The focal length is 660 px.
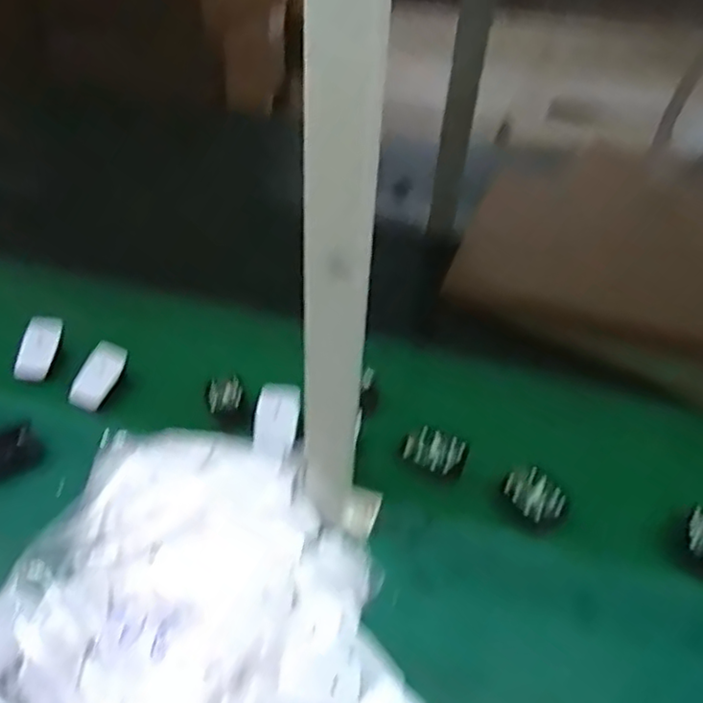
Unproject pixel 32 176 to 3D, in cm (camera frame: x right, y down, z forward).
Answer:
(-90.4, -48.9, 184.2)

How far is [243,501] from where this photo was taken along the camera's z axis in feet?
1.920

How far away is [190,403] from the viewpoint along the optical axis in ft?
2.491

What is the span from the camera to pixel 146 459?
605 millimetres

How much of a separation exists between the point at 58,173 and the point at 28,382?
1.319 m

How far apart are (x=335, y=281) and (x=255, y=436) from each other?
283mm

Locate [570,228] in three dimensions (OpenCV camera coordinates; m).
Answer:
(0.361, -0.199, 1.196)

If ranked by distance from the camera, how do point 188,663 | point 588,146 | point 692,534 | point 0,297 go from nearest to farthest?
1. point 188,663
2. point 692,534
3. point 0,297
4. point 588,146

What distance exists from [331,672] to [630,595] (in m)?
0.283

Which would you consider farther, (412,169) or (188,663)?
(412,169)

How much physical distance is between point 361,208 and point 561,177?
35.41 inches

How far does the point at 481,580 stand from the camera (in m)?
0.670

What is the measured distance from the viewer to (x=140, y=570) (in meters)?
0.545

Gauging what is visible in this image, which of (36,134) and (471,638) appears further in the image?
(36,134)

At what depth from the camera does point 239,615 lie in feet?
1.702

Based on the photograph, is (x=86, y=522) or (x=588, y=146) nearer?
(x=86, y=522)

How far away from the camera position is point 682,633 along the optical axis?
1.929 feet

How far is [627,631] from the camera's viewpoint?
585mm

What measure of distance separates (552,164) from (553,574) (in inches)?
33.51

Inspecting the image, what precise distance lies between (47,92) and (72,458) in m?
1.456

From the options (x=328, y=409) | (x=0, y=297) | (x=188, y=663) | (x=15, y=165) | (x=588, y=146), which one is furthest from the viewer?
(x=15, y=165)

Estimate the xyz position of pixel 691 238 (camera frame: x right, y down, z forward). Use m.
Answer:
(0.509, -0.164, 1.096)

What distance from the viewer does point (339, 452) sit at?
59.7cm
